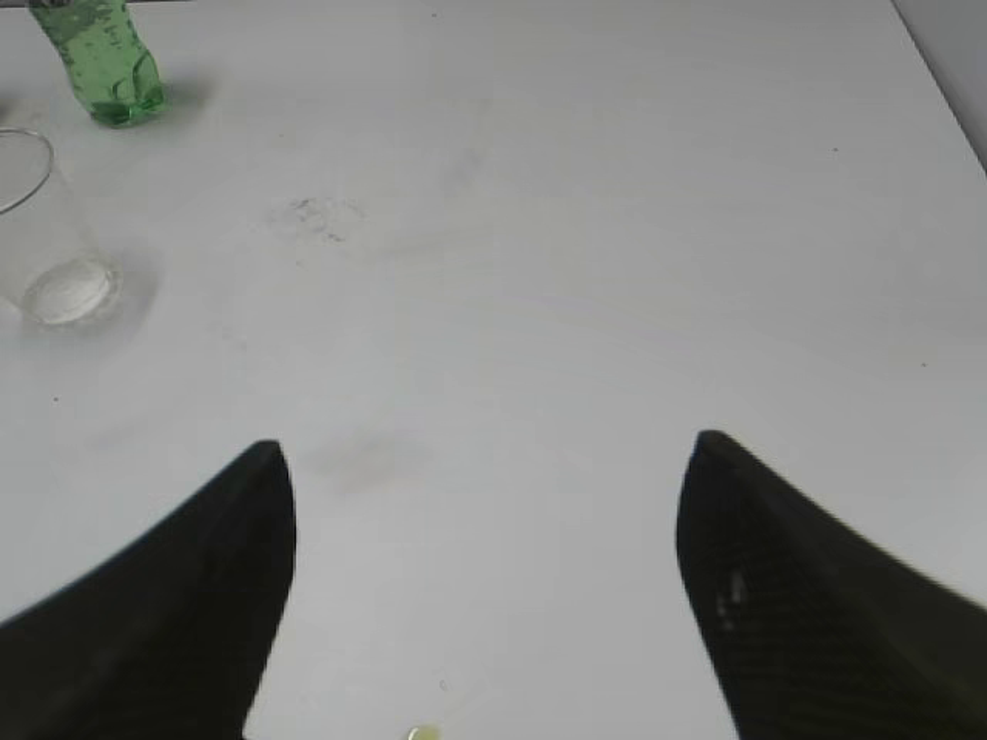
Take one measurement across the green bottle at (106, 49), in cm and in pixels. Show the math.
Physical span ≈ 5.2 cm
Edges: (67, 69), (136, 35)
Apparent span = √((136 - 67)² + (69 - 35)²) = 77 px
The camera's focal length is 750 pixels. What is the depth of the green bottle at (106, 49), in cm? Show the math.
Depth = focal length × physical span / apparent span = 750 × 5.2 / 77 = 50.6 cm
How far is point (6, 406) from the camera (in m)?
0.404
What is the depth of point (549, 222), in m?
0.472
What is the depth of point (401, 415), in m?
0.389
